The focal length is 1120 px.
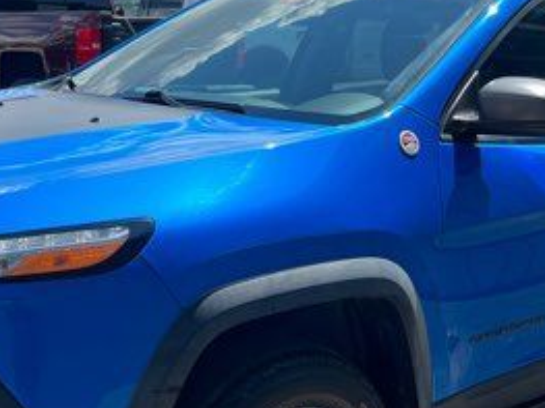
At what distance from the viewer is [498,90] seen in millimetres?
2924

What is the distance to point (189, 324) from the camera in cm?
236

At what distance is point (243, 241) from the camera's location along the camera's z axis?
2473mm

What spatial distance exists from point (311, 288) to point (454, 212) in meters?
0.56

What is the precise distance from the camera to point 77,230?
2295 mm

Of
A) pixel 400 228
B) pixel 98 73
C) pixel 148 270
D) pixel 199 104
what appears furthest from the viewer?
pixel 98 73

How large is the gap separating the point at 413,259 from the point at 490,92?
0.49 meters

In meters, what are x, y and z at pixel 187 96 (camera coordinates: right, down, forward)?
(-0.26, -0.33, 3.42)

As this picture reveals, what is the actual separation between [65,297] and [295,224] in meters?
0.60

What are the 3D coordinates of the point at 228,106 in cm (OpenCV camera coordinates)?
(-13, -28, 326)

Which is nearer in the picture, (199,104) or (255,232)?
(255,232)

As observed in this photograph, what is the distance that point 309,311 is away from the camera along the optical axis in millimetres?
2785

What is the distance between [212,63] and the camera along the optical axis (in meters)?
3.60

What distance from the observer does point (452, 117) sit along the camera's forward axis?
9.90 ft

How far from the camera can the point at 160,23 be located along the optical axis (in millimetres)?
4176

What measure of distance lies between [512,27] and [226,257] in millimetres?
1334

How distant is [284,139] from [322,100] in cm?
45

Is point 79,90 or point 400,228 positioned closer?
point 400,228

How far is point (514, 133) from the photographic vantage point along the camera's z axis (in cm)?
299

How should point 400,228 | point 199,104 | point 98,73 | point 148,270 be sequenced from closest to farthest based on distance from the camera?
1. point 148,270
2. point 400,228
3. point 199,104
4. point 98,73

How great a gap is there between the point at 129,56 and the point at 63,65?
717 centimetres

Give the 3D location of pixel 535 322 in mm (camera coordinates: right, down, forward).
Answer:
(761, 343, 3250)

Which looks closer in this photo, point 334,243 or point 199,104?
point 334,243
